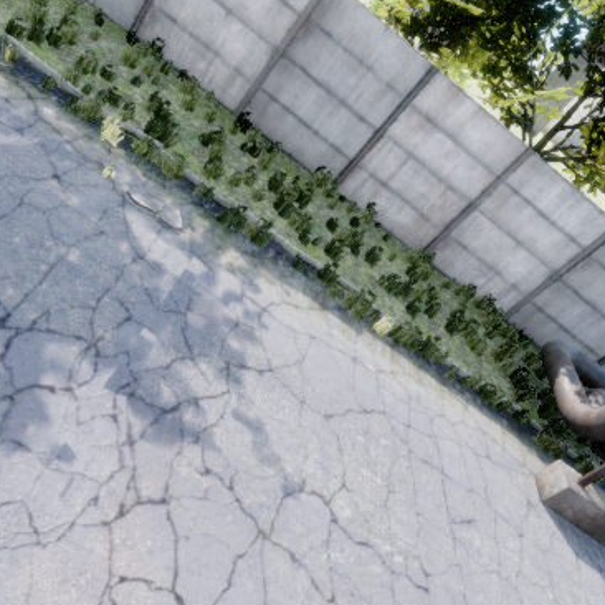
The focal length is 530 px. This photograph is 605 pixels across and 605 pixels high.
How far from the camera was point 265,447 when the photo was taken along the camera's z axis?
653cm

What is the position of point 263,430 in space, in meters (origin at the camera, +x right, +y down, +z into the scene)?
(-0.45, 1.49, 6.67)

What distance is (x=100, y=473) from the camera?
16.9 feet

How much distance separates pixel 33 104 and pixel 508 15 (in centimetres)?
1079

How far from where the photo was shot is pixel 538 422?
11497 millimetres

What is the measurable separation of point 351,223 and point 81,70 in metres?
6.32

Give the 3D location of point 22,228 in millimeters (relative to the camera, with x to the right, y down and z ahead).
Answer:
(-3291, -904, 6303)

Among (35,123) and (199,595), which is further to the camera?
(35,123)

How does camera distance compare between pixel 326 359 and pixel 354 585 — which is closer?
pixel 354 585

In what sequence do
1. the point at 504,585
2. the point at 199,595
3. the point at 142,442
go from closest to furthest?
the point at 199,595
the point at 142,442
the point at 504,585

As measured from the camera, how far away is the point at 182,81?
11454mm

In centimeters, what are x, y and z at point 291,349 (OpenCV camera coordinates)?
(-14, 64, 797)

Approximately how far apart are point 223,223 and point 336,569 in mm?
5295

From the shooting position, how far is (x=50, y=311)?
5859 mm

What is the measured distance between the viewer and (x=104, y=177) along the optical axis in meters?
7.81

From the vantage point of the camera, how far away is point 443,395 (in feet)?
32.1

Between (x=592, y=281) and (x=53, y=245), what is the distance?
1219 centimetres

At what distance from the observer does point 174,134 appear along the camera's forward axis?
9.29 m

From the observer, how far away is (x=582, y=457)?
11.1 meters

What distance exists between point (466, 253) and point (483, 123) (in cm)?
337

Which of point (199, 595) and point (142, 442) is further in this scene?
point (142, 442)

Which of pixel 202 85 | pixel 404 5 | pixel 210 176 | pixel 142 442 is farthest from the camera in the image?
pixel 404 5

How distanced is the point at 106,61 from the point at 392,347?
7.82 metres
